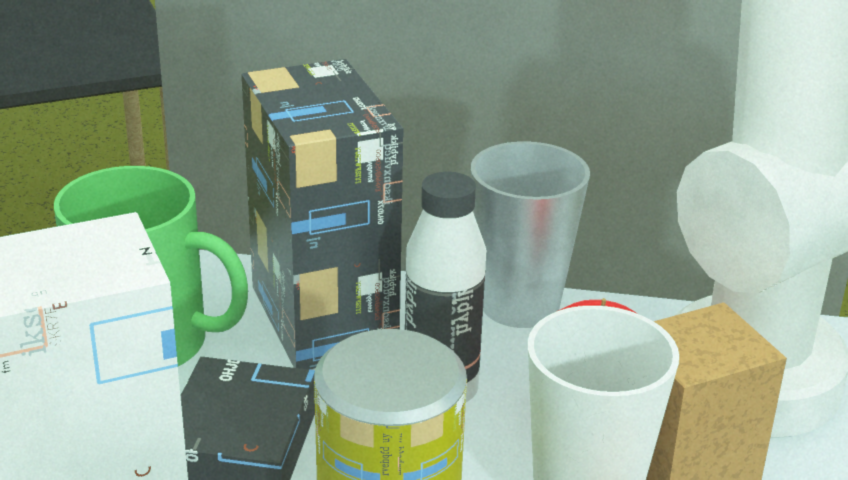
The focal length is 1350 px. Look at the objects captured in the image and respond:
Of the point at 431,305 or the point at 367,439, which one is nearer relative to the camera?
the point at 367,439

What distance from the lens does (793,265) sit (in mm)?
718

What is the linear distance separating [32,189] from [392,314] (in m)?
1.926

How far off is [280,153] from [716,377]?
0.271 m

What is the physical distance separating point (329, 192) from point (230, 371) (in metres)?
0.119

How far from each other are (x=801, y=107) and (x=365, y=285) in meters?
0.274

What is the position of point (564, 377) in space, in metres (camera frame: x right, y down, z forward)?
(0.074, 0.072, 0.708)

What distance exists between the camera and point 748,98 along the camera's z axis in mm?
716

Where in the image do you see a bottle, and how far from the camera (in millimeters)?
(448, 271), 750 millimeters

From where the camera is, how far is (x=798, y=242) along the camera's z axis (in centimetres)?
70.9

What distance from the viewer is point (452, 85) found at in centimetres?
106.5

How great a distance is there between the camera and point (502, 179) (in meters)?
0.876

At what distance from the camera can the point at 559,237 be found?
83.4 centimetres

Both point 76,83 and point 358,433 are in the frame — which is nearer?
point 358,433

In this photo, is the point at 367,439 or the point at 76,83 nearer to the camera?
the point at 367,439

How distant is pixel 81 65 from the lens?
2006mm

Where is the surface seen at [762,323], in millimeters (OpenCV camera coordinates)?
(192, 47, 766)

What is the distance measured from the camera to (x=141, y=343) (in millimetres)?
562
